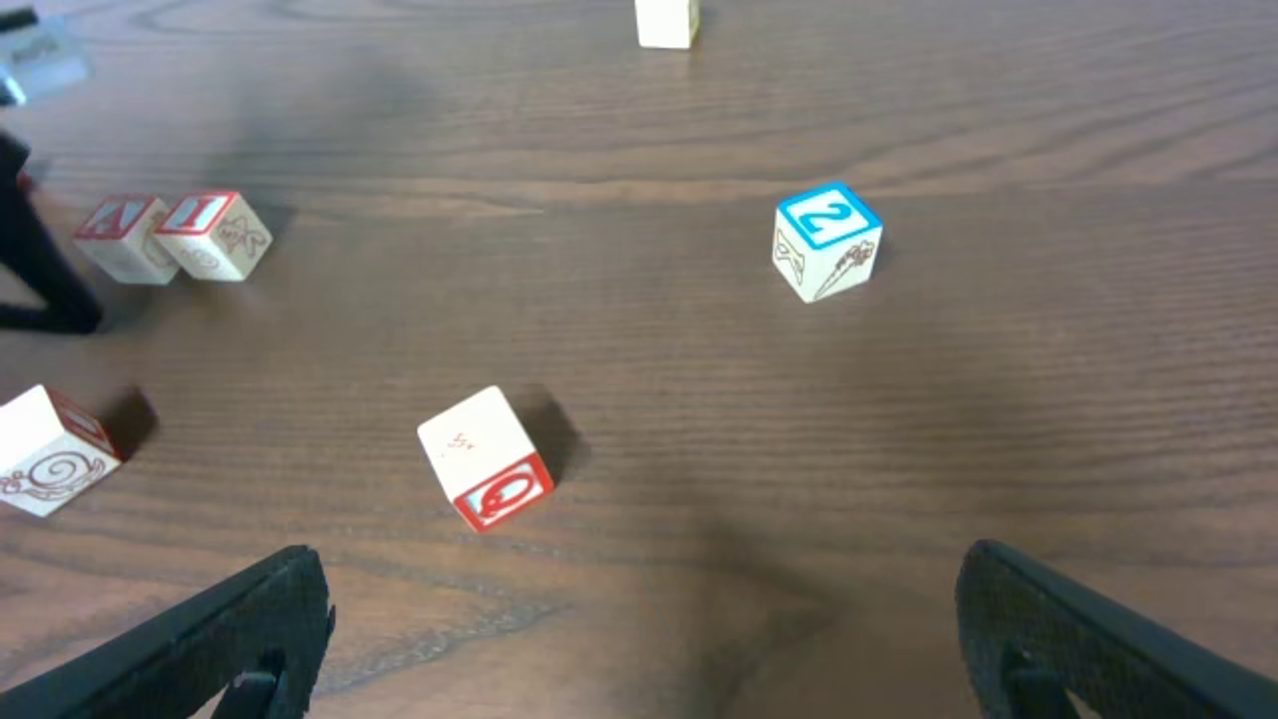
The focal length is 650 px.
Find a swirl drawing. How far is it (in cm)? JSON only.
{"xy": [64, 472], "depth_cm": 23.4}
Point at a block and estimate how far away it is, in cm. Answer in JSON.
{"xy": [482, 452], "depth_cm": 20.6}
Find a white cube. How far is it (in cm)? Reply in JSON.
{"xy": [827, 232], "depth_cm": 23.8}
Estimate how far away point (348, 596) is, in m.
0.211
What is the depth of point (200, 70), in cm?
42.9
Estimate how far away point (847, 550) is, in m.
0.201
